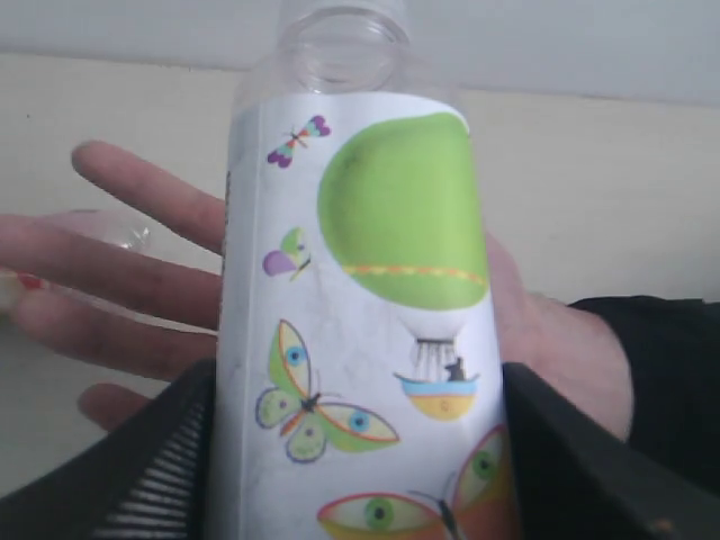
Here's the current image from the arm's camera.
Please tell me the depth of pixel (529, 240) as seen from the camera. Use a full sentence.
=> From the look of it, pixel (529, 240) is 399 mm from the camera.
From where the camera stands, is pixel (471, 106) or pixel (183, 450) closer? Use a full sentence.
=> Of pixel (471, 106) and pixel (183, 450), the camera is closer to pixel (183, 450).
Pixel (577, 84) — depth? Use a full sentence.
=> The depth at pixel (577, 84) is 461 mm.
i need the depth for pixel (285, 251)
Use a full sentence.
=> From the look of it, pixel (285, 251) is 99 mm from the camera.
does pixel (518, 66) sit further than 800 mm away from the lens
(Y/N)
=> N.
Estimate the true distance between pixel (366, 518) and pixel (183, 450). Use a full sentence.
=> The segment joining pixel (366, 518) and pixel (183, 450) has a length of 32 mm.
